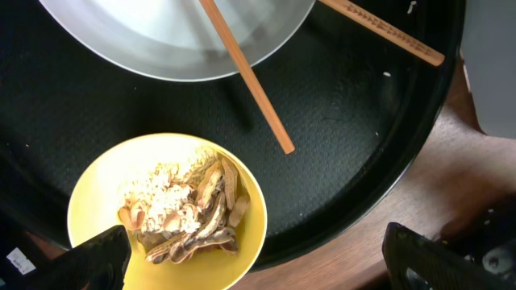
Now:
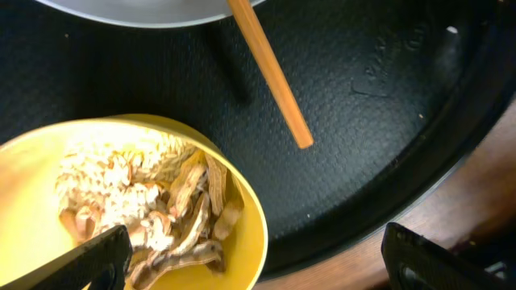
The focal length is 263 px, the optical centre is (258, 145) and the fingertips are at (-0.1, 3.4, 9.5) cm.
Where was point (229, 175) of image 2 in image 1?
[239, 177]
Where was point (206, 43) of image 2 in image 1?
[223, 91]
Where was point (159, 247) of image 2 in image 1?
[190, 231]
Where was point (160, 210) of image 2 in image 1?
[191, 203]
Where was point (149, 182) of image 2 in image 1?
[183, 184]
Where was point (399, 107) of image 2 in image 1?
[359, 128]
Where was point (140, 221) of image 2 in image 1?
[177, 212]
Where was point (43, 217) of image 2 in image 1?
[107, 213]
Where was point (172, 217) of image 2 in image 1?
[199, 208]
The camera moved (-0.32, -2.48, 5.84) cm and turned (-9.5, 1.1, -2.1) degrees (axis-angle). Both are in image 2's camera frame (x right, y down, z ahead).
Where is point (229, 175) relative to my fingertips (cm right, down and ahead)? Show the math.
Same point in image 1: (239, 177)
Lens distortion: small
Corrected for the turn = (239, 177) rotated by (9.5, -1.1, 2.1) degrees = (234, 132)
Shift in y = 132 - 175 = -43 px
Pixels from centre = 132 - 145 = -13 px
Depth = (focal length × move down - pixels from centre × move ahead) / shift = (263 × (-2.48) - (-13) × 5.84) / (-43) = (-652.24 - (-75.92)) / (-43) = -576.32 / (-43) = 13.4 cm
Right of the camera = (x - centre x) × depth / focal length = (229 - 258) × 13.4 / 263 = -1.5 cm
Down from the camera = (y - centre y) × depth / focal length = (175 - 145) × 13.4 / 263 = 1.5 cm
From the fingertips = (right, down, depth) - fingertips = (-1.5, 1.5, 13.4) - (-0.1, 3.4, 9.5) = (-1.4, -1.9, 3.9) cm
Between the fingers? no
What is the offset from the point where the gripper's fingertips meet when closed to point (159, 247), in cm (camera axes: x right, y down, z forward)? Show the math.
Same point in image 1: (190, 231)
Lens distortion: small
Corrected for the turn = (190, 231) rotated by (9.5, -1.1, 2.1) degrees = (185, 183)
Shift in y = 183 - 247 = -64 px
Pixels from centre = 183 - 145 = 38 px
Depth = (focal length × move down - pixels from centre × move ahead) / shift = (263 × (-2.48) - 38 × 5.84) / (-64) = (-652.24 - 221.92) / (-64) = -874.16 / (-64) = 13.7 cm
Right of the camera = (x - centre x) × depth / focal length = (159 - 258) × 13.7 / 263 = -5.2 cm
Down from the camera = (y - centre y) × depth / focal length = (247 - 145) × 13.7 / 263 = 5.3 cm
From the fingertips = (right, down, depth) - fingertips = (-5.2, 5.3, 13.7) - (-0.1, 3.4, 9.5) = (-5.1, 1.9, 4.2) cm
Between the fingers? no
